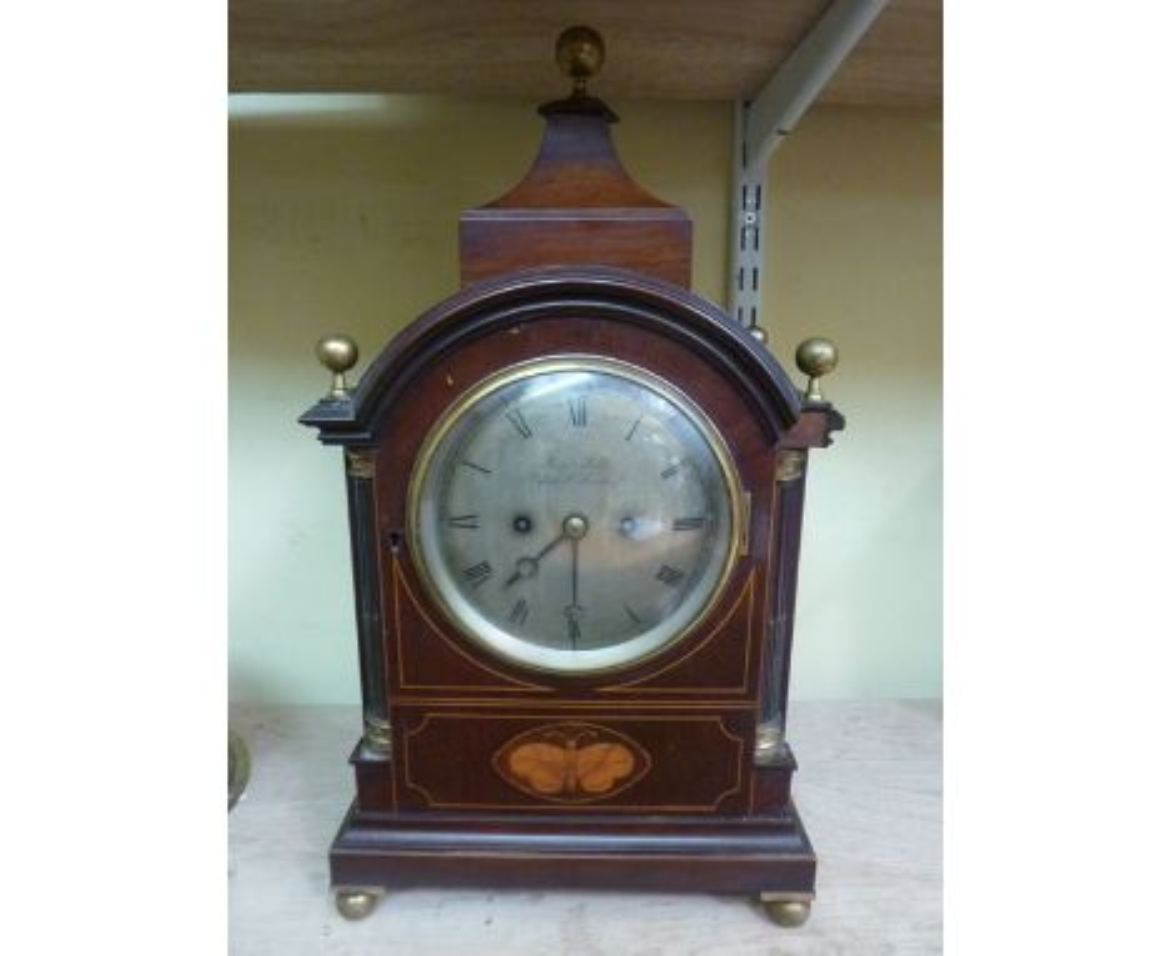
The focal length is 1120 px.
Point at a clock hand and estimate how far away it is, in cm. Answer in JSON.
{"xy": [574, 604], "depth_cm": 65.0}
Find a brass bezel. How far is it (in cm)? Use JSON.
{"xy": [576, 366], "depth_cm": 63.1}
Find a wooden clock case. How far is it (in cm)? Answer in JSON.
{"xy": [639, 706], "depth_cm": 65.8}
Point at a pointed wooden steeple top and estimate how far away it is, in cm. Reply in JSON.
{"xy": [576, 196], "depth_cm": 67.6}
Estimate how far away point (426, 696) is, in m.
0.661
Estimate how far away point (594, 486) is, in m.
0.639
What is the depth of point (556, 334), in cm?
63.0
